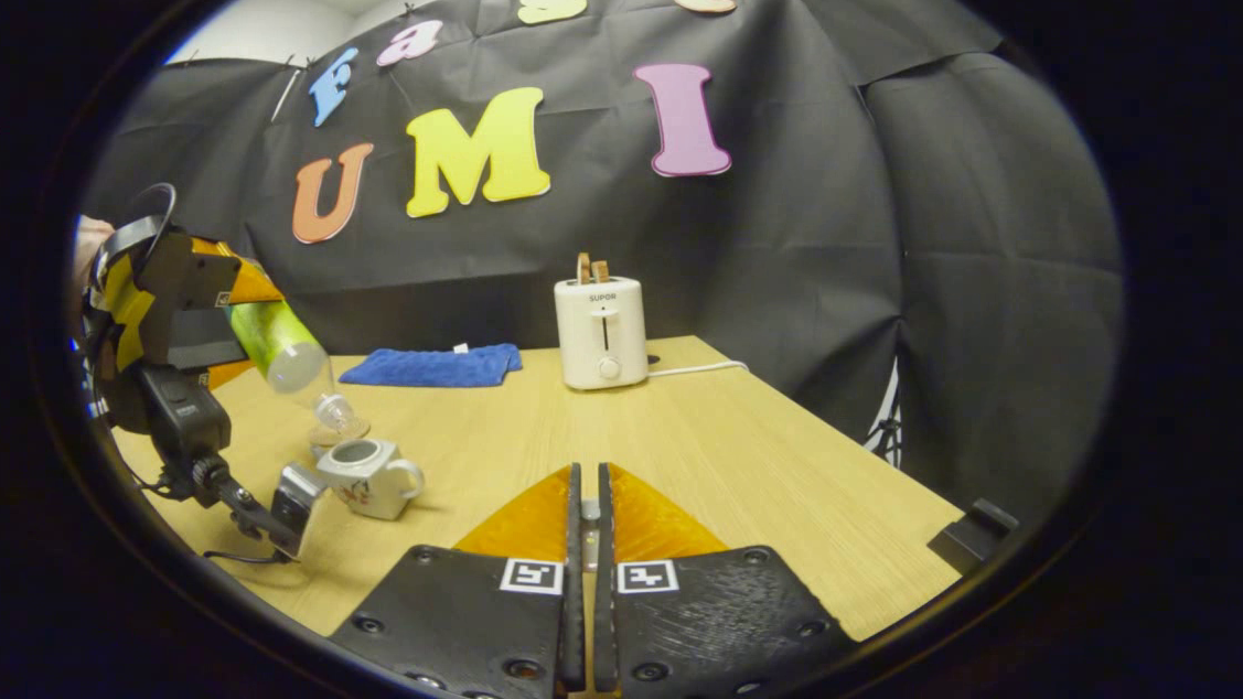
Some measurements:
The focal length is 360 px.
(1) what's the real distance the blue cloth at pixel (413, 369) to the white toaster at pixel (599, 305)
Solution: 40.2 cm.
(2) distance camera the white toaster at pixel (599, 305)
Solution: 49.9 cm.
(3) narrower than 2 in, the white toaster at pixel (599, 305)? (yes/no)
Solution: No.
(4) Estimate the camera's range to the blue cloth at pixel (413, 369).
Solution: 64.4 cm.
